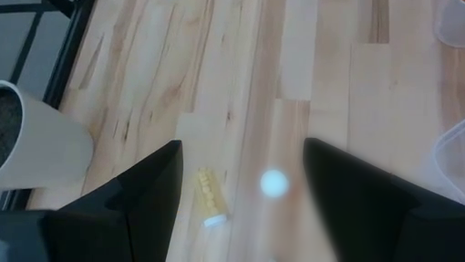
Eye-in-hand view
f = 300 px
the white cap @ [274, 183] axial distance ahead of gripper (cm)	15
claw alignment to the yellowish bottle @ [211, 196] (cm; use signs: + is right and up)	[-2, -18]
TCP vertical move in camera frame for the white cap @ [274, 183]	down
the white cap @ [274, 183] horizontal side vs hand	right
